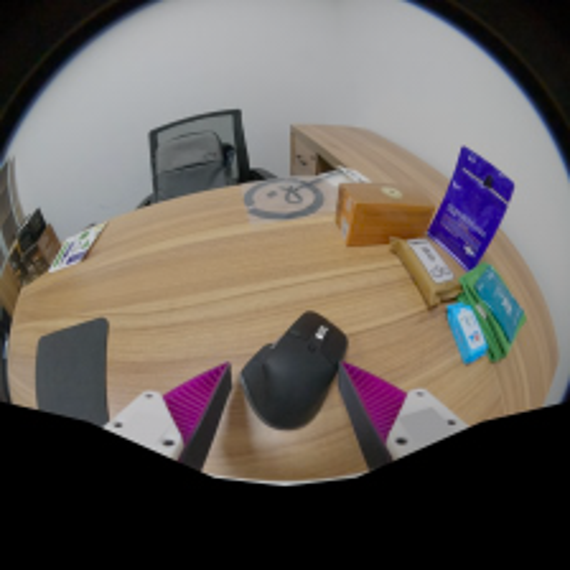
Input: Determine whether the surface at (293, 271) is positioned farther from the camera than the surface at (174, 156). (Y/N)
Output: N
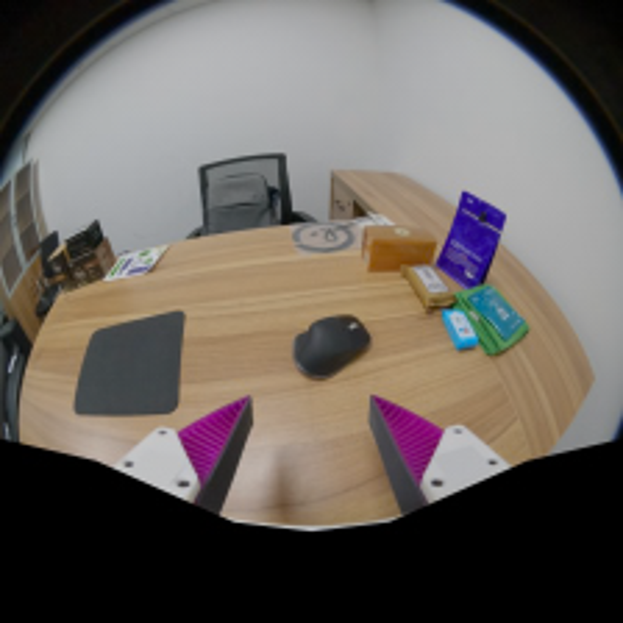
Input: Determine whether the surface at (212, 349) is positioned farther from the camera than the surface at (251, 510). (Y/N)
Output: Y
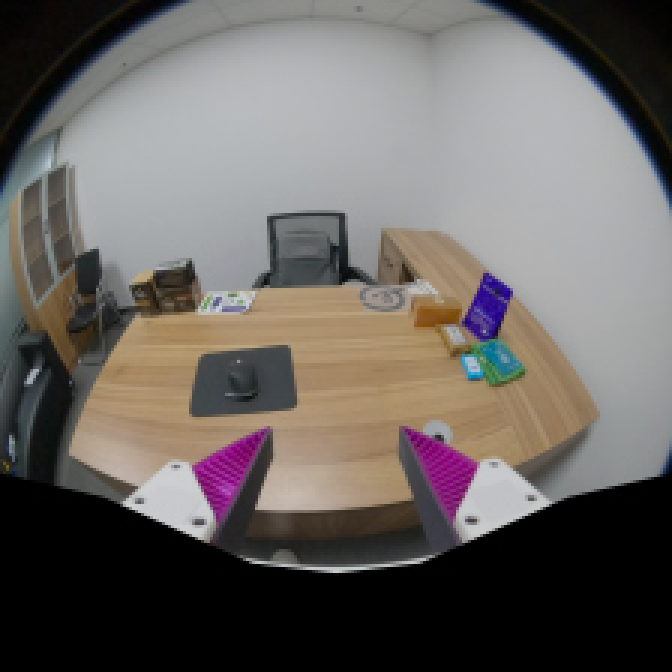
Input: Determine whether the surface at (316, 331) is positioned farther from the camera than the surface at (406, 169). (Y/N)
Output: N
